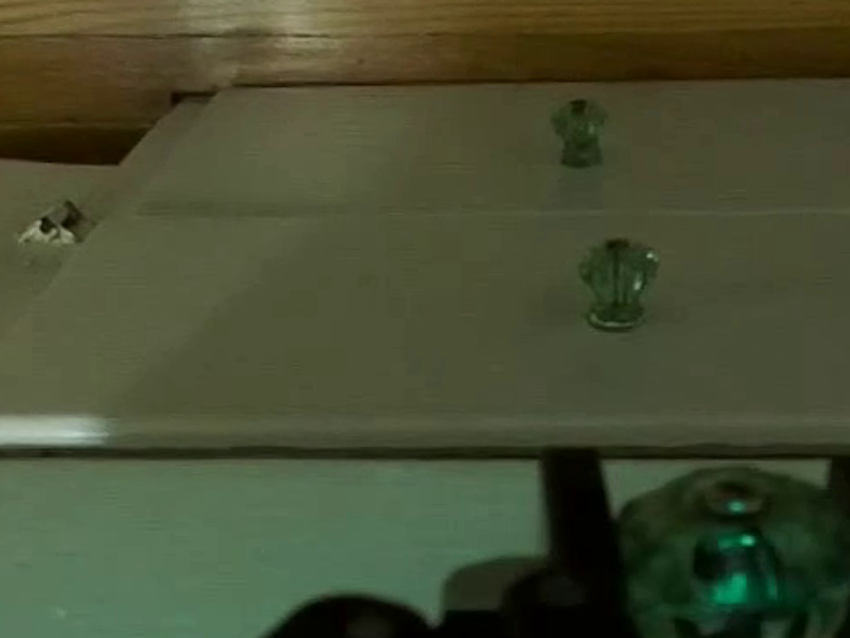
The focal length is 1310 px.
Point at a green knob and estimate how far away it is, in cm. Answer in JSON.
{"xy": [624, 261], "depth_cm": 48.3}
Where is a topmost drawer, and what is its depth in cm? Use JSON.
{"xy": [718, 145], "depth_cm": 70.9}
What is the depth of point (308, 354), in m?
0.478
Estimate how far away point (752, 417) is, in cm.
42.9
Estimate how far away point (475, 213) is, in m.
0.618
